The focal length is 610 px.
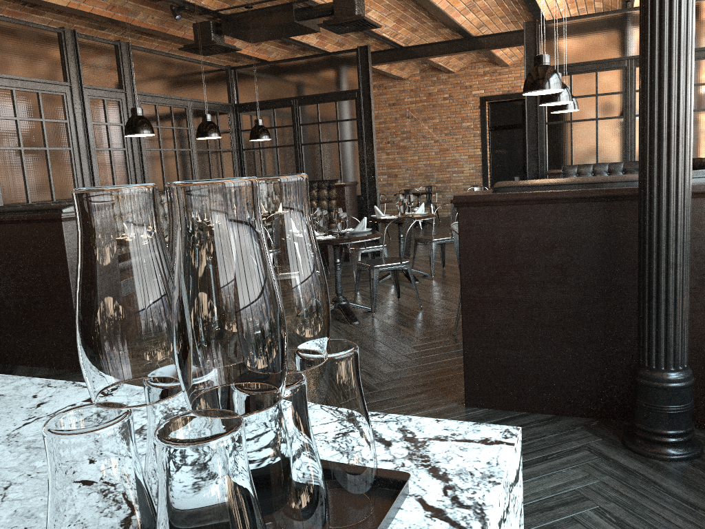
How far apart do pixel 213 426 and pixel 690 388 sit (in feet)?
8.75

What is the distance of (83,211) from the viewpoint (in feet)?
1.83

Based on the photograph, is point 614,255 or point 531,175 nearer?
point 614,255

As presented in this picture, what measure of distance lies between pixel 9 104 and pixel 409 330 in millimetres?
4660

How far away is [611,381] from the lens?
3022mm

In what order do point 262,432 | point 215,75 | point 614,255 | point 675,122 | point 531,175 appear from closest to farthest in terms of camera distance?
point 262,432 → point 675,122 → point 614,255 → point 531,175 → point 215,75

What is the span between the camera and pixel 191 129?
8.83 m

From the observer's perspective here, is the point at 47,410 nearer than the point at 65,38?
Yes

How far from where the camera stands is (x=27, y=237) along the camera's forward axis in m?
4.45

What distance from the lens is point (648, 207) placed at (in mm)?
2568

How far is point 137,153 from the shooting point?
784 cm

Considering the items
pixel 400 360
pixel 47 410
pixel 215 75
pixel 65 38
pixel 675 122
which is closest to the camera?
pixel 47 410

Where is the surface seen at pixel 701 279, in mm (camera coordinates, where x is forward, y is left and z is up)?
(2796, -1597, -71)

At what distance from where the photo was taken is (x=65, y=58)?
22.3 feet

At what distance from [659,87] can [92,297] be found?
252 cm

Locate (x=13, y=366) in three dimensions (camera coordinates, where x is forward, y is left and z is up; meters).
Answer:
(4.69, 2.61, -0.79)

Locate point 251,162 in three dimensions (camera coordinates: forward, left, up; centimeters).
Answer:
(991, 164, 165)

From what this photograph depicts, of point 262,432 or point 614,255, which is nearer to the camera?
point 262,432

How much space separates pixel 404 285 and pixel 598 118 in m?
3.48

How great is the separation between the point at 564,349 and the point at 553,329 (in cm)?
11

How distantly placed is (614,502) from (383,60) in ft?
33.6

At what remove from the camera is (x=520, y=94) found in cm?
1430

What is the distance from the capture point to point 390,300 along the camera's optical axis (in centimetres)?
615
